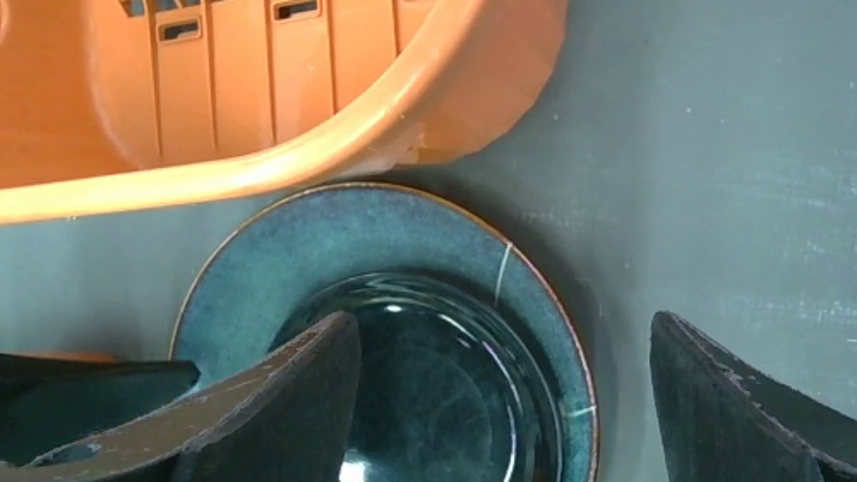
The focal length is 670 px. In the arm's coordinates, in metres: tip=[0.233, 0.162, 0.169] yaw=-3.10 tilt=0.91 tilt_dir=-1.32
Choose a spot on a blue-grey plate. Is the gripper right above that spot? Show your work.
Blue-grey plate: pixel (470, 470)
Going straight down, the gripper lands at: (599, 284)
Gap right in the picture ~ -0.057 m
Gap up in the picture ~ -0.086 m
Picture right, in the arm's axes = (cos(yaw), sin(yaw)) = (cos(-3.10), sin(-3.10)) = (-0.999, -0.042)
Picture up, in the arm's axes = (-sin(yaw), cos(yaw)) = (0.042, -0.999)
Move = gap right * picture right + gap up * picture up = -0.057 * (-0.999, -0.042) + (-0.086) * (0.042, -0.999) = (0.053, 0.088) m
Target = tip + move = (0.233, 0.162) + (0.053, 0.088) = (0.286, 0.250) m
Length of the move = sqrt(0.053**2 + 0.088**2) = 0.103 m
Lined up (within 0.02 m)? 0.103 >= 0.02, so no
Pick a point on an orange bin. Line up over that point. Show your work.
Orange bin: pixel (374, 33)
Going straight down, the gripper lands at: (599, 284)
Gap right in the picture ~ -0.097 m
Gap up in the picture ~ 0.111 m
Picture right, in the arm's axes = (cos(yaw), sin(yaw)) = (cos(-3.10), sin(-3.10)) = (-0.999, -0.042)
Picture up, in the arm's axes = (-sin(yaw), cos(yaw)) = (0.042, -0.999)
Move = gap right * picture right + gap up * picture up = -0.097 * (-0.999, -0.042) + 0.111 * (0.042, -0.999) = (0.102, -0.107) m
Target = tip + move = (0.233, 0.162) + (0.102, -0.107) = (0.335, 0.055) m
Length of the move = sqrt(0.102**2 + (-0.107)**2) = 0.148 m
Lined up already (within 0.02 m)? 0.148 >= 0.02, so no
